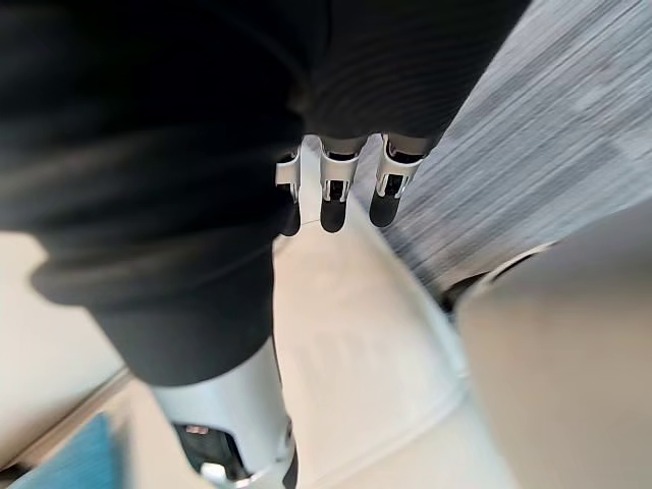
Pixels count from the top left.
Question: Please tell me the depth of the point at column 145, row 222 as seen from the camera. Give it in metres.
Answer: Approximately 0.047 m

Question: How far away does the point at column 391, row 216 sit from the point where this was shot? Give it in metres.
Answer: Approximately 0.179 m

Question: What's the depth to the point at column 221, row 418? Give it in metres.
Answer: Approximately 0.065 m

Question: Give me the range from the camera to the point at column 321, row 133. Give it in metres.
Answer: Approximately 0.086 m

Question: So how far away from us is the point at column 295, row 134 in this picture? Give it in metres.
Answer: Approximately 0.062 m

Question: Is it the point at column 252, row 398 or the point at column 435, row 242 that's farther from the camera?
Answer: The point at column 435, row 242

